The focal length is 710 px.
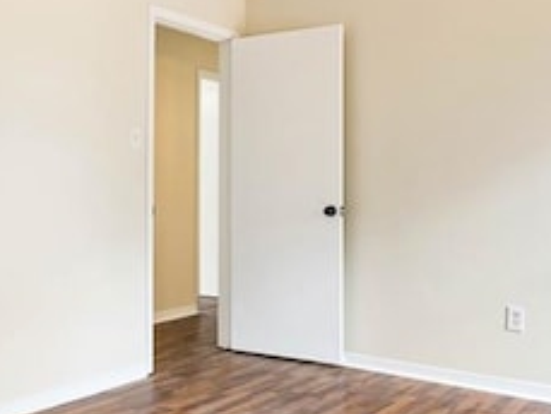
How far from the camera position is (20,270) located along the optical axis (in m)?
3.45

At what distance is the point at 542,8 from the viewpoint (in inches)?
157

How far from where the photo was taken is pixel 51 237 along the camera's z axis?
3625 millimetres

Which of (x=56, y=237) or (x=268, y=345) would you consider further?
(x=268, y=345)

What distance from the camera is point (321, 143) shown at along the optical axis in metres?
4.59

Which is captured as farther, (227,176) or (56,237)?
(227,176)

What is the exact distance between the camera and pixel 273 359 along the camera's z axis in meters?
4.73

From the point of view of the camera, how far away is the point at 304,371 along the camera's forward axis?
4459 mm

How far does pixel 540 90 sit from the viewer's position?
4.00 m

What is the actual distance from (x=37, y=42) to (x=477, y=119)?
248 cm

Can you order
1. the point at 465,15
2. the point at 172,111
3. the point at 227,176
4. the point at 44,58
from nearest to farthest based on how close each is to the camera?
the point at 44,58 < the point at 465,15 < the point at 227,176 < the point at 172,111

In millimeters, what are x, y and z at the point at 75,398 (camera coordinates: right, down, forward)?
(-1075, 1018, 3728)

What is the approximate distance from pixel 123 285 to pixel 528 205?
7.56 feet

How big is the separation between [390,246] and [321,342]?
76 centimetres

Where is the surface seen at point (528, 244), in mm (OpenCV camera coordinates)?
(1358, 199, 4044)

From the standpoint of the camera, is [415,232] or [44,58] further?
[415,232]

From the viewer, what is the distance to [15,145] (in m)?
3.41

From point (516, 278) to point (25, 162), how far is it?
271 cm

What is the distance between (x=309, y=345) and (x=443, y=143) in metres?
1.53

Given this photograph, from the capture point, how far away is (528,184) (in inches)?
159

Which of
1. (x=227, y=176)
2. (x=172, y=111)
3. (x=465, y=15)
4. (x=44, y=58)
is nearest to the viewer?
(x=44, y=58)

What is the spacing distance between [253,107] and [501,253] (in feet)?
5.99

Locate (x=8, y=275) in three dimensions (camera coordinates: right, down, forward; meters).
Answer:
(-1.32, 0.34, 3.39)
